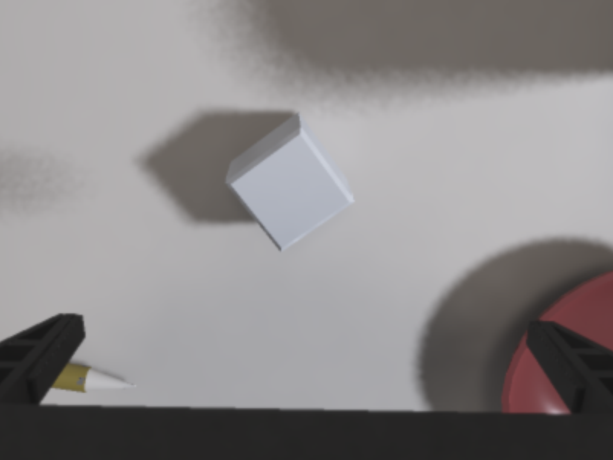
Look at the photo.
the block at pixel (289, 182) depth (from camera): 20.0 cm.
extra camera distance the spot at pixel (526, 378) compared to the spot at pixel (465, 86): 3.4 cm.
distance camera to the spot at pixel (434, 381): 26.5 cm.
estimated depth of the spot at pixel (242, 307): 25.0 cm.
measured depth of the spot at pixel (552, 138): 23.0 cm.
